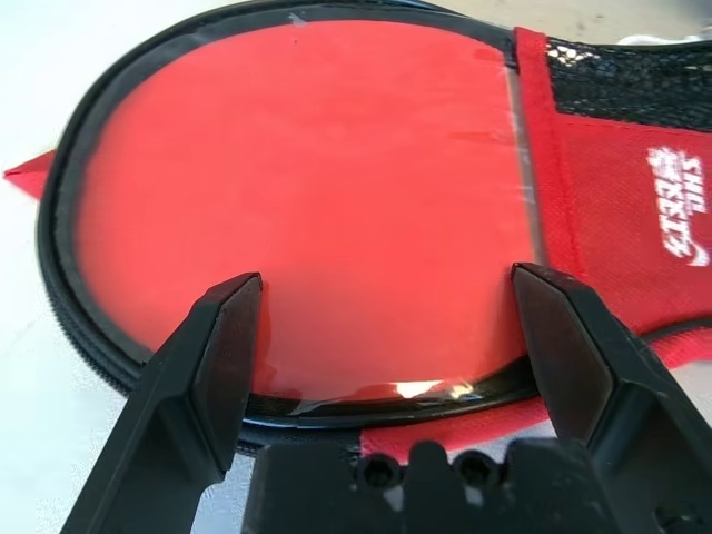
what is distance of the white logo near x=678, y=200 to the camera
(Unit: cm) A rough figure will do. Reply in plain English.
13 cm from the camera.

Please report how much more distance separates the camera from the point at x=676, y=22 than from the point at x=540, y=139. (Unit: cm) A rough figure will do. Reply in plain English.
Estimated 6 cm.

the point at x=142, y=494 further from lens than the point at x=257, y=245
No.

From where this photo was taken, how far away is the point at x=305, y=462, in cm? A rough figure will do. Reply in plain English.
6 cm from the camera.

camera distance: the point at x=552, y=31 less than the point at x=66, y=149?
No.

